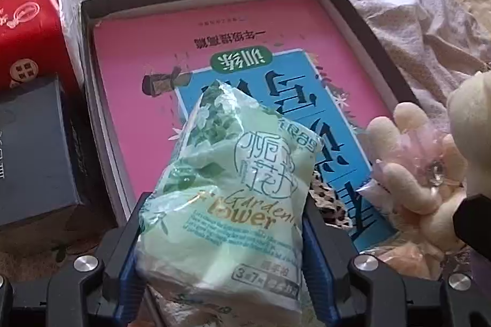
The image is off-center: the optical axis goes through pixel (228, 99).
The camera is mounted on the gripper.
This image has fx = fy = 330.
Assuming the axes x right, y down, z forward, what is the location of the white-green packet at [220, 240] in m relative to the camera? [-0.002, 0.033, 0.082]
